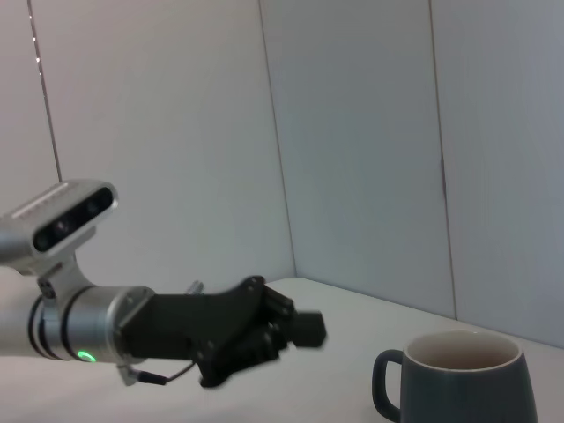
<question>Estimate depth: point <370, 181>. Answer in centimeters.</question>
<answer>The camera is 78.3 centimeters from point <370, 181>.</answer>
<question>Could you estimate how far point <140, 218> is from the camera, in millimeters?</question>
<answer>I'd say 883 millimeters.</answer>
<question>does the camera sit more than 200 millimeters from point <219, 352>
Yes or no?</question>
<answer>yes</answer>
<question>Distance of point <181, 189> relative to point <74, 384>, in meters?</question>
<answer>Looks like 0.385 meters.</answer>
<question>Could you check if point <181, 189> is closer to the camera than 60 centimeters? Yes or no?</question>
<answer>no</answer>
